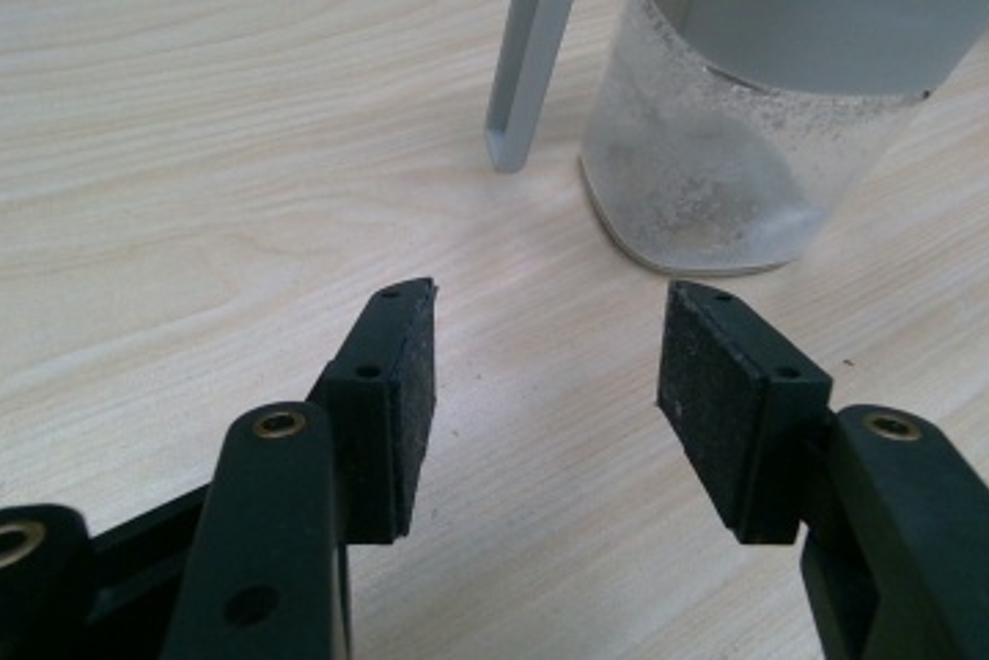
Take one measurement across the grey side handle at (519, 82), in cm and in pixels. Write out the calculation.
True span ≈ 1.6 cm
Edge pixels: (495, 76), (546, 89)
Span in pixels = sqrt((546 - 495)^2 + (89 - 76)^2) = 53 px
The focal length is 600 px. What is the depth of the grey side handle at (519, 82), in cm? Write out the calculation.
Distance = focal length * true span / span in pixels = 600 * 1.6 / 53 = 18.1 cm
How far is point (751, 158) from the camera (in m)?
0.152
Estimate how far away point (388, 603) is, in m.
0.126
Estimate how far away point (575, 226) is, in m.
0.196
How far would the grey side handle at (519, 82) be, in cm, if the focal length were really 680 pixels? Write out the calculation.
Distance = focal length * true span / span in pixels = 680 * 1.6 / 53 = 20.5 cm
